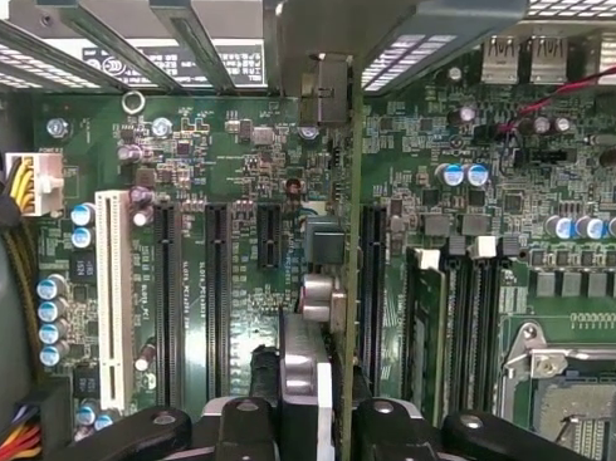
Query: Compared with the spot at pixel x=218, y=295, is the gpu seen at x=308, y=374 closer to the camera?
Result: yes
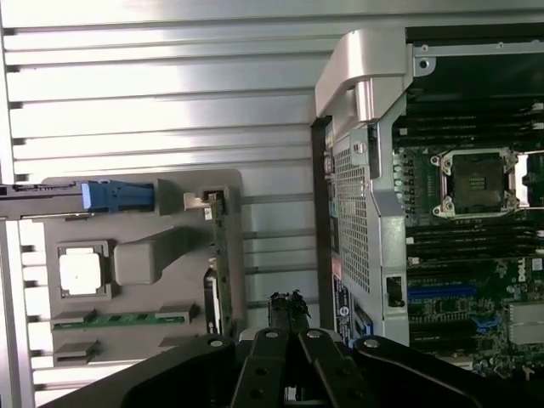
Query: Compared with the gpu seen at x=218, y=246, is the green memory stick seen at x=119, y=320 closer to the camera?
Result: no
